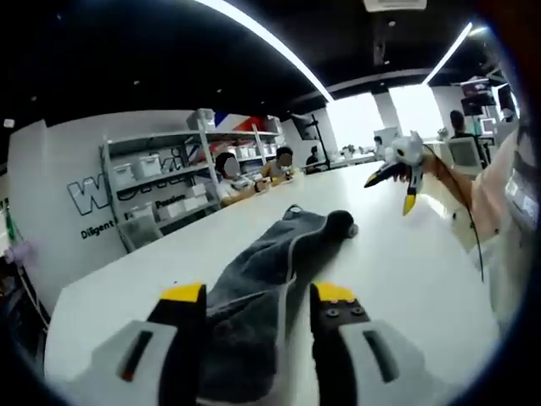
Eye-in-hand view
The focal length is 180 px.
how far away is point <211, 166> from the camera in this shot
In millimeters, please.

2514 mm.

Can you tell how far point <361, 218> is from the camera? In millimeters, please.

455 mm.

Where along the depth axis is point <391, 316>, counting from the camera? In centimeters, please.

14.5 cm.

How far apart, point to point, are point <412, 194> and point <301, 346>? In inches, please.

14.8 in.

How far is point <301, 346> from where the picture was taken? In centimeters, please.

15.4 cm.

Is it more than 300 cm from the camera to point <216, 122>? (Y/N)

Y.

